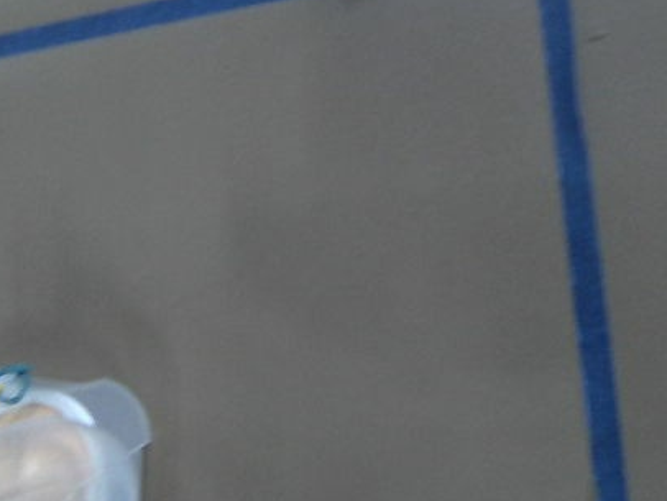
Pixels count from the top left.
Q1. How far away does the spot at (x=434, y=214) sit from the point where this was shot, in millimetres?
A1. ~257mm

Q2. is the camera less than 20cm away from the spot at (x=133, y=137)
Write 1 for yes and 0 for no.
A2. 0

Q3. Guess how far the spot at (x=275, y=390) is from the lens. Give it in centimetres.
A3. ~27.8cm

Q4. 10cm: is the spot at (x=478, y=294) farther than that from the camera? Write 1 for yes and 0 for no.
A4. 1

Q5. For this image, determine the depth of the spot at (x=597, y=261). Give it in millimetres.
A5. ~240mm

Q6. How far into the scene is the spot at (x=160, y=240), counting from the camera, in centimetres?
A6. ~29.2cm

